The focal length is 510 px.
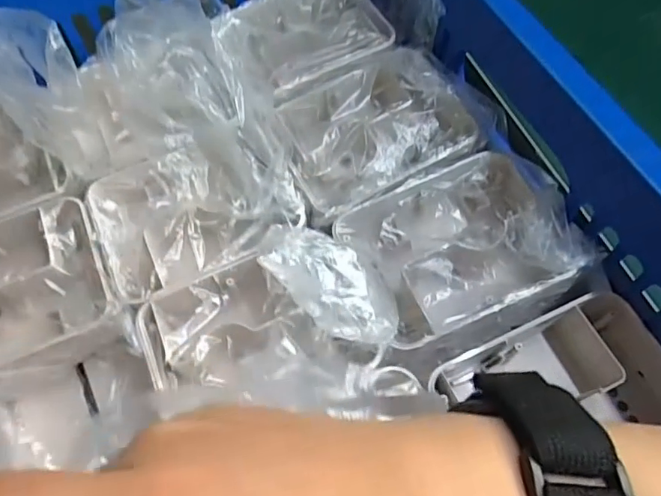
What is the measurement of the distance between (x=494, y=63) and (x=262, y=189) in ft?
0.550

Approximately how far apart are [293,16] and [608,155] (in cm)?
27.6

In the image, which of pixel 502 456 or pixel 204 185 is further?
pixel 204 185

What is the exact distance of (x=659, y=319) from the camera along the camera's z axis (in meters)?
0.295

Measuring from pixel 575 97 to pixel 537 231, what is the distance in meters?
0.077

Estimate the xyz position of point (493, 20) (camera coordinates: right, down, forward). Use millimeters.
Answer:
(97, -136, 307)

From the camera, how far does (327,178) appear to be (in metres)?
0.379

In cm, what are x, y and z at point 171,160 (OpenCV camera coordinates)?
(-10.5, -5.8, 34.2)

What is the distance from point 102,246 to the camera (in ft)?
1.077

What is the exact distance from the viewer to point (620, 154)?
0.850 feet

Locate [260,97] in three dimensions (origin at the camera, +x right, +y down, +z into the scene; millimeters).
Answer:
(-50, -108, 367)

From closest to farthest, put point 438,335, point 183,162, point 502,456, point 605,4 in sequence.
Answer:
point 502,456 < point 438,335 < point 183,162 < point 605,4

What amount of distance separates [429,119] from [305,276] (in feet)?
0.497

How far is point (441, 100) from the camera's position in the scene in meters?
0.362

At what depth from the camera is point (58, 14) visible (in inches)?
14.45

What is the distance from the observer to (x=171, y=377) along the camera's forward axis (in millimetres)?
291

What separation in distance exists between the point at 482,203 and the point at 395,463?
0.252 meters

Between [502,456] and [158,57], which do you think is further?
[158,57]

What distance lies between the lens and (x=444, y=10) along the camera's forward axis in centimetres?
34.5

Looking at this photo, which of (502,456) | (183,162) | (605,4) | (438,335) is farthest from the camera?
(605,4)

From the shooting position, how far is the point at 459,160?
0.342 metres

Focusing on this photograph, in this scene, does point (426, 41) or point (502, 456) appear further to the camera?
point (426, 41)

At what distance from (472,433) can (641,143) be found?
196 millimetres
